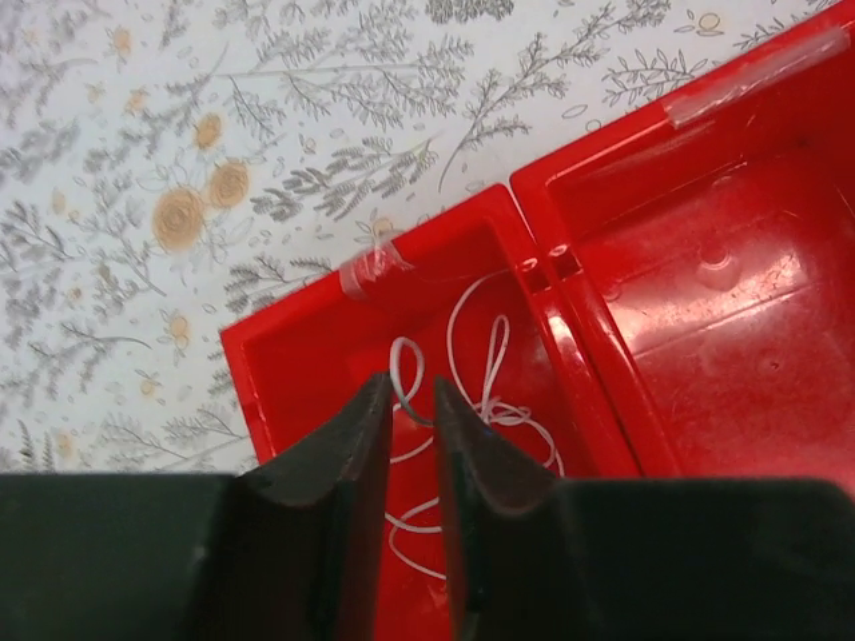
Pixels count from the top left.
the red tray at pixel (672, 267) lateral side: Right
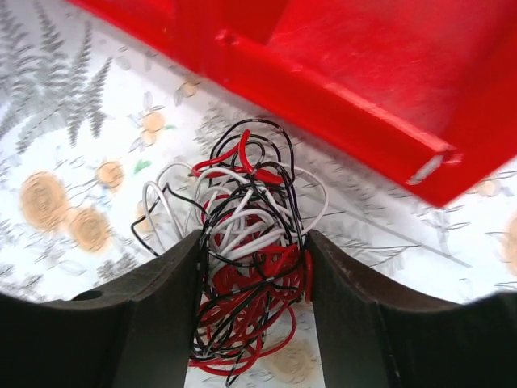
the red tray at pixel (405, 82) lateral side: Right
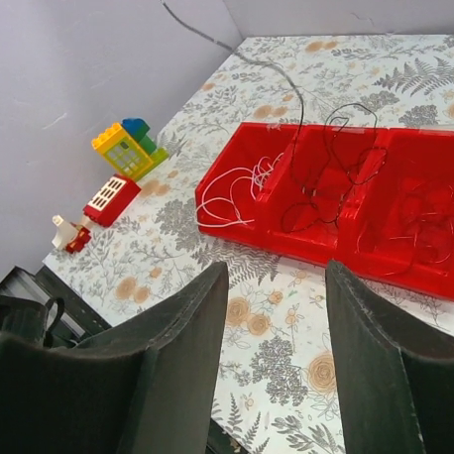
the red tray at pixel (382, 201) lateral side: Right
